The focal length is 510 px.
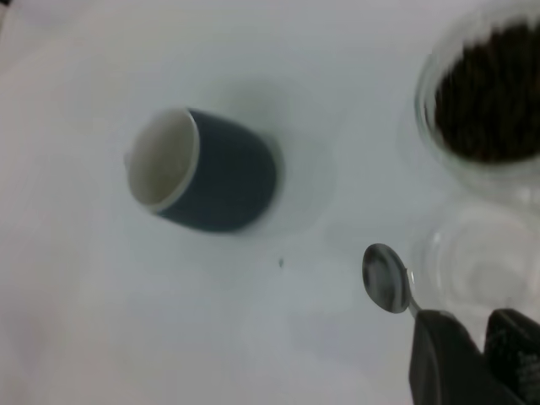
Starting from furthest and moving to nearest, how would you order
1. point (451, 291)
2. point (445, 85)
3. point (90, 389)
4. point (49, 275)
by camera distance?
point (49, 275)
point (90, 389)
point (451, 291)
point (445, 85)

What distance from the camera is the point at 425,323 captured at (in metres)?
0.116

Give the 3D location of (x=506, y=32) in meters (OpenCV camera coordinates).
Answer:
(0.120, -0.087, 0.257)

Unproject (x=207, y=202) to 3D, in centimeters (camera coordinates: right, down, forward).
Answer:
(-3.9, -0.4, 35.3)

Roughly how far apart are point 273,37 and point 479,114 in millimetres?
235

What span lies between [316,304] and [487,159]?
0.526ft

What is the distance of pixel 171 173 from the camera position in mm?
372

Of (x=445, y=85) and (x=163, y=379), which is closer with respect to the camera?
(x=445, y=85)

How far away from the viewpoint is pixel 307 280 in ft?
1.204

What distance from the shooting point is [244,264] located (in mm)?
408

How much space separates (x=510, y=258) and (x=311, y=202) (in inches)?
5.55

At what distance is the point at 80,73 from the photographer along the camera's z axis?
64.2 centimetres

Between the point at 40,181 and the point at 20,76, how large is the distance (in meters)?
0.202

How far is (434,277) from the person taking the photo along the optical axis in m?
0.310

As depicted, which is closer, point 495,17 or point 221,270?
point 495,17

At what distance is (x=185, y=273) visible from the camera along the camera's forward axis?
0.450 m

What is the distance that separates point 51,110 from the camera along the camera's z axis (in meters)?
0.673

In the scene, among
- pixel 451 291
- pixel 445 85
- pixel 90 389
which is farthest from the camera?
pixel 90 389

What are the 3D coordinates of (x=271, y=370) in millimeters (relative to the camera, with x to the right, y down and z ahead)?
(4, 118, 372)

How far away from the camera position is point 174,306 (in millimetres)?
451

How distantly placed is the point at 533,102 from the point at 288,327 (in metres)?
0.216

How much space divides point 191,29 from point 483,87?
0.340m

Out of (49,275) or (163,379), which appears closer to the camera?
(163,379)
